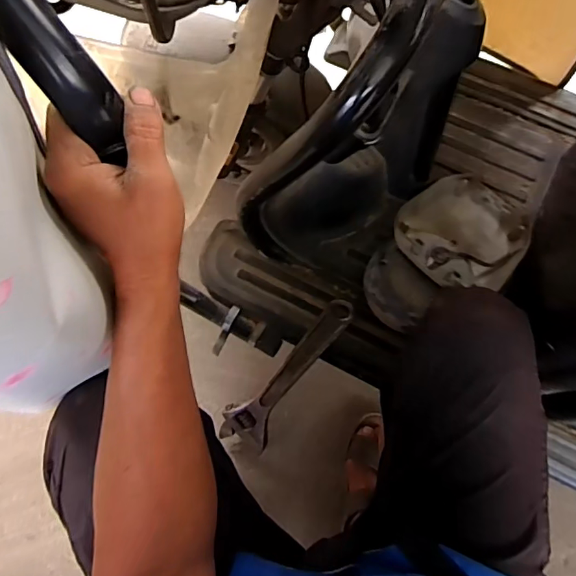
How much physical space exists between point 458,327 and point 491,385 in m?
0.062

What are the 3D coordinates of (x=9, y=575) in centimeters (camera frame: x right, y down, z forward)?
(-42.1, 43.5, 72.8)

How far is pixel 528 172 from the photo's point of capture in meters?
0.727

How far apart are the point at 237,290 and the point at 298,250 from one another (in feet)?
0.339

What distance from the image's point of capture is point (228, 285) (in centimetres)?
67.4

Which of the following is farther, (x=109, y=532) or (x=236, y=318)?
(x=236, y=318)

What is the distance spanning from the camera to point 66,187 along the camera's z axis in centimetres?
28.2

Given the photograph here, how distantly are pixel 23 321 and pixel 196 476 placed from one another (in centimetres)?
20.5

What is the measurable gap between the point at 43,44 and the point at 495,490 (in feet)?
1.672

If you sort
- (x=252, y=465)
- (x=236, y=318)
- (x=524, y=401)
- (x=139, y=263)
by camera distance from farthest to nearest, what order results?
(x=252, y=465) → (x=236, y=318) → (x=524, y=401) → (x=139, y=263)

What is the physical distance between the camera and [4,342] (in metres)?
0.196

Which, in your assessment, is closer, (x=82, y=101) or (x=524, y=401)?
(x=82, y=101)

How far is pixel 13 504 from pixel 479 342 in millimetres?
735

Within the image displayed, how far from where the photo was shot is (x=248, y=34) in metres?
0.425

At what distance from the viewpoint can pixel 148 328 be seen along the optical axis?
0.323m

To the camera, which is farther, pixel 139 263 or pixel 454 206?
pixel 454 206

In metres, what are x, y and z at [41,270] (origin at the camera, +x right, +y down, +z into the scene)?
(-0.121, -0.009, 0.235)

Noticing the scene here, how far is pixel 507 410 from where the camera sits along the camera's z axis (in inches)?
18.46

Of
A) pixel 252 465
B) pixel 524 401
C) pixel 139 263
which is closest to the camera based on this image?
pixel 139 263

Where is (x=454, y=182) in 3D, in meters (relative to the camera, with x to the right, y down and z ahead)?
(0.239, -0.152, 0.692)

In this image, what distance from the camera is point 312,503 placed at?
74.5cm

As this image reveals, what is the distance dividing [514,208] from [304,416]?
457mm

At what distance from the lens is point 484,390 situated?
0.458 metres
